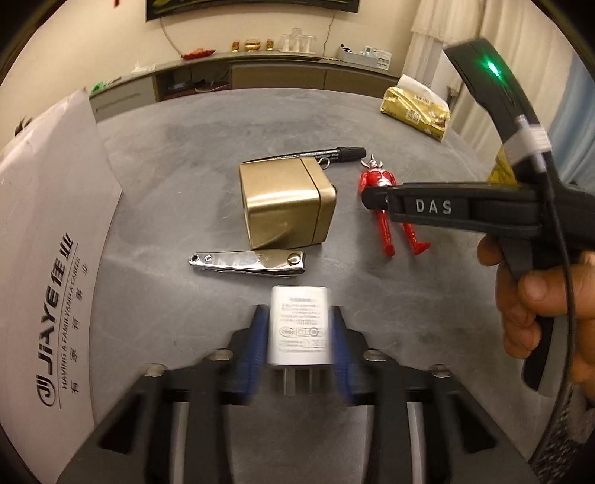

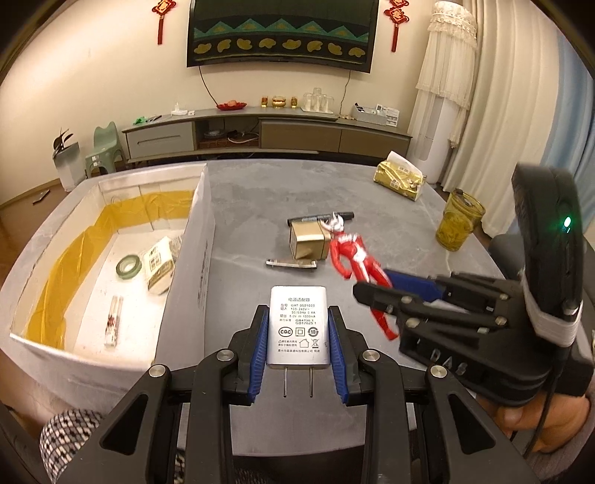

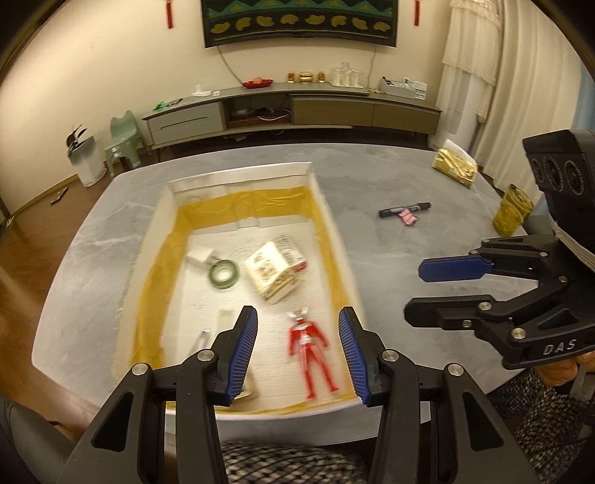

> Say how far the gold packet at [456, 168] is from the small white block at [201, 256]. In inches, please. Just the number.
26.4
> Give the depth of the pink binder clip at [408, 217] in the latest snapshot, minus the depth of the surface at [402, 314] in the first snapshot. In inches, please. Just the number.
10.4
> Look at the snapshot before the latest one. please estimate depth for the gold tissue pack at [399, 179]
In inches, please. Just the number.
21.7
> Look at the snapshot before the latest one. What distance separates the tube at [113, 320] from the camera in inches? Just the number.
8.9
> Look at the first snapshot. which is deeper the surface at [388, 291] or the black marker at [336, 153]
black marker at [336, 153]
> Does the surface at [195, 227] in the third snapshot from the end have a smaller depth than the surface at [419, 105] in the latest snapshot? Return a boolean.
True
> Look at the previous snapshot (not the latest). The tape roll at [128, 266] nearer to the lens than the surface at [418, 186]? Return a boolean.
True
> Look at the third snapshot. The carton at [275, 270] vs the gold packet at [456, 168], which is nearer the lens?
carton
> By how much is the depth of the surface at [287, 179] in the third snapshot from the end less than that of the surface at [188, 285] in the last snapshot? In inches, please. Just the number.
7.8
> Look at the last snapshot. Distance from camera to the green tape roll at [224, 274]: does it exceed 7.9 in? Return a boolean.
True
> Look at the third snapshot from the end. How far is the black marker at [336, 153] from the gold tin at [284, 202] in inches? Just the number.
5.2
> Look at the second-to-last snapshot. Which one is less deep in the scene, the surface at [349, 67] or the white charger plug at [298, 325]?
white charger plug at [298, 325]
